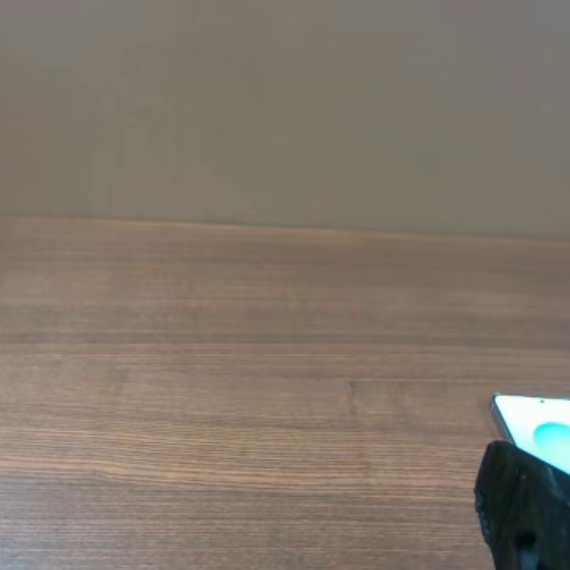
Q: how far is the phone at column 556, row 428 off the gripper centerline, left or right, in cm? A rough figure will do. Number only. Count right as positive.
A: 21
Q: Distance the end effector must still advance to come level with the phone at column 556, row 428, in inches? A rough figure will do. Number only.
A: 8
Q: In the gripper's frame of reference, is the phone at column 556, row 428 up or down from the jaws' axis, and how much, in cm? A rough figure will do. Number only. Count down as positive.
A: 16
